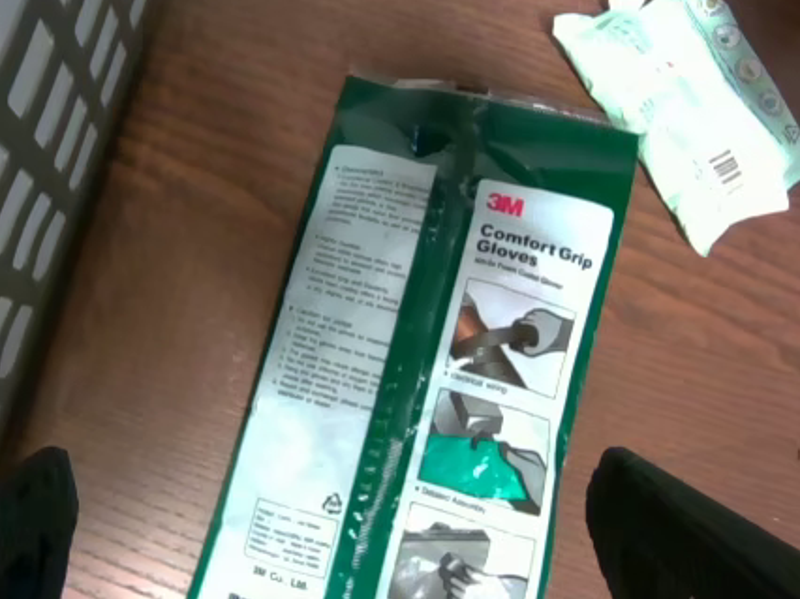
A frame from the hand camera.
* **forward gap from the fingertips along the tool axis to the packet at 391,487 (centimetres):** 11.1
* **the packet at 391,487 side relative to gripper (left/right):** right
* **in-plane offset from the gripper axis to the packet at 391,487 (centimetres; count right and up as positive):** [2.6, -11.6]
